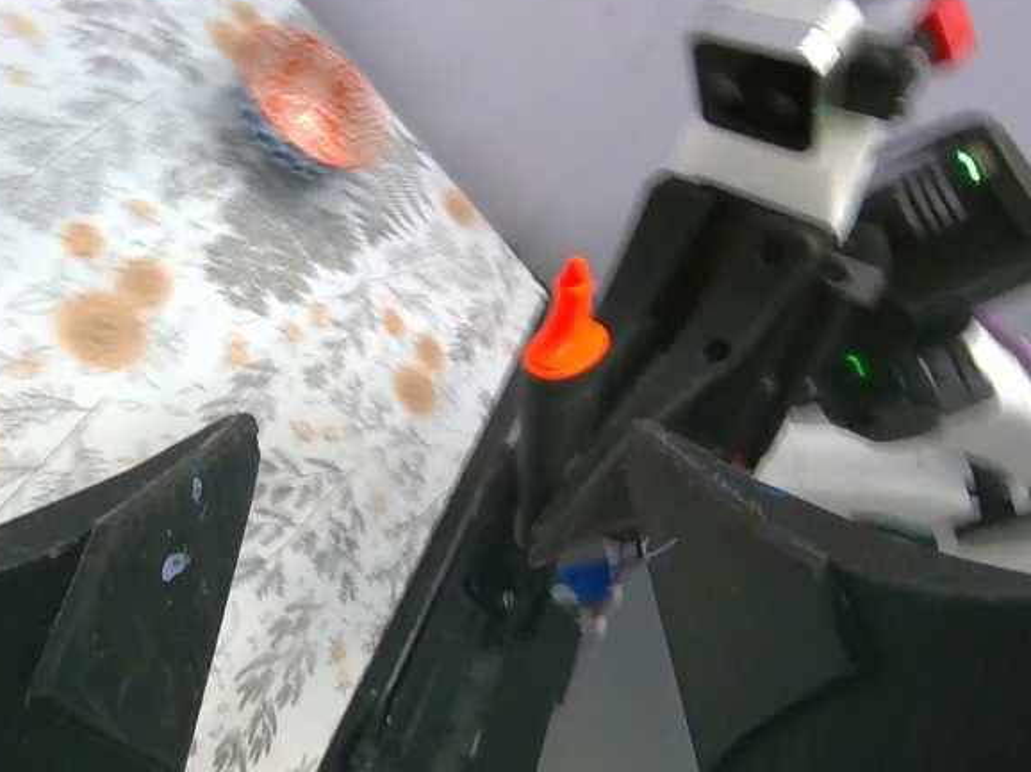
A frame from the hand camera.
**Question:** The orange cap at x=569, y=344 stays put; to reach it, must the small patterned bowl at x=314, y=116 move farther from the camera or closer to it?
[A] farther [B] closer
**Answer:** B

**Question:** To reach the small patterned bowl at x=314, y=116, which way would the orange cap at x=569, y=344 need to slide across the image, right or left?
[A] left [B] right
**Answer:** A

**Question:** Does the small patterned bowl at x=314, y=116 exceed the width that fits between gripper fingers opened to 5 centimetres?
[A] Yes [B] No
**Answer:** A

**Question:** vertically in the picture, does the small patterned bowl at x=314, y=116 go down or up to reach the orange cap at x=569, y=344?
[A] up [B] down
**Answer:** B

